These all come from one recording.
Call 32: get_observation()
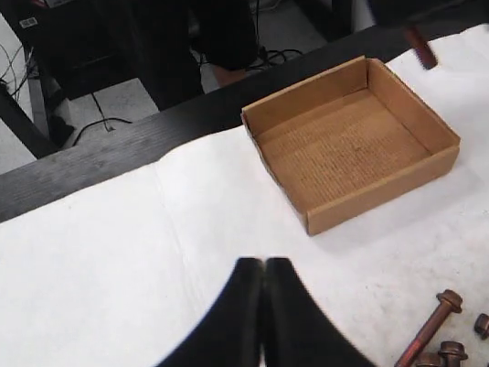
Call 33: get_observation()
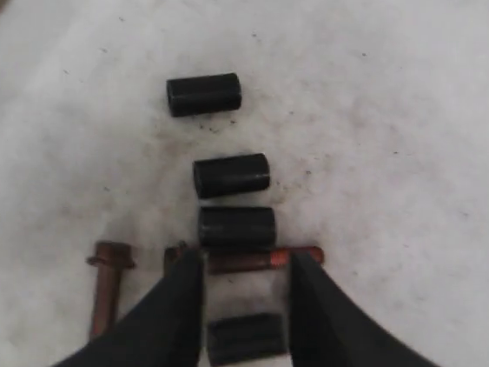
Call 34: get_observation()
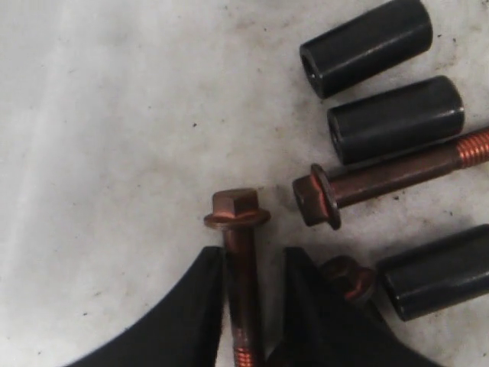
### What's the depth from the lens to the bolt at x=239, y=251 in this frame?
11.4 cm

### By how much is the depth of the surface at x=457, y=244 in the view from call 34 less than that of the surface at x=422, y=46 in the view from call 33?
13.6 cm

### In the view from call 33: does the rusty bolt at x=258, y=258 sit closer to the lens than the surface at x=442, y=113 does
yes

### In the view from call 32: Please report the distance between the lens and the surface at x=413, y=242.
39.3 cm

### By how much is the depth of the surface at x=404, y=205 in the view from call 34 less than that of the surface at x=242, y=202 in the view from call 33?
8.9 cm

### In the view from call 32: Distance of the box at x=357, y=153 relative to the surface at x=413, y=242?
10.9 cm

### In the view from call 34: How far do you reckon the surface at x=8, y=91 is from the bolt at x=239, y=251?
9.8 cm

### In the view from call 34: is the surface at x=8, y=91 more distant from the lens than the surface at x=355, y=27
yes

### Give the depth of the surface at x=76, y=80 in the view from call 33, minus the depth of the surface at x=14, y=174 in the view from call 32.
-32.9 cm

